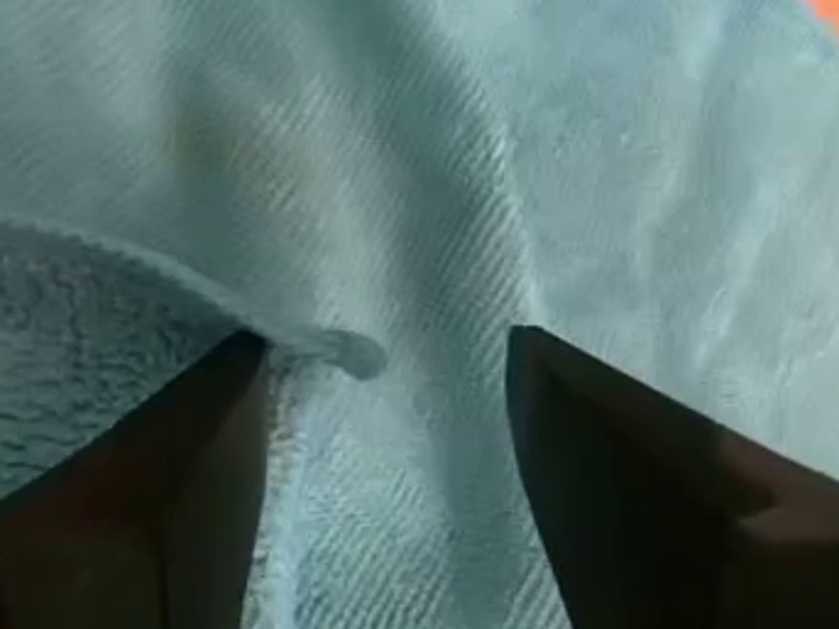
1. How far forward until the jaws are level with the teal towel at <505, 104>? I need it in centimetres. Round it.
The teal towel at <505, 104> lies ahead of the gripper tips, along the gripper axis, by 8 centimetres.
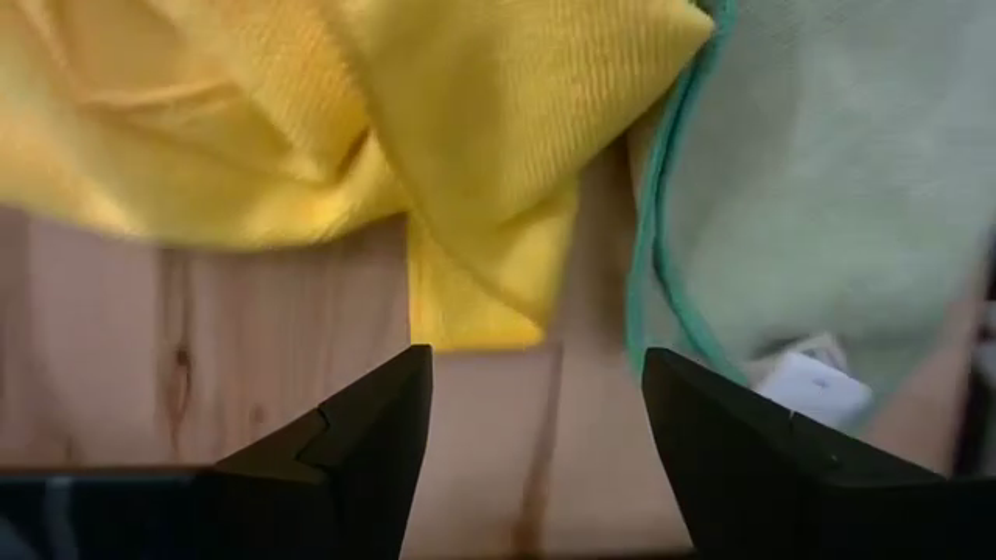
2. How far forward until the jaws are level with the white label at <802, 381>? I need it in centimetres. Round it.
The white label at <802, 381> lies ahead of the gripper tips, along the gripper axis, by 6 centimetres.
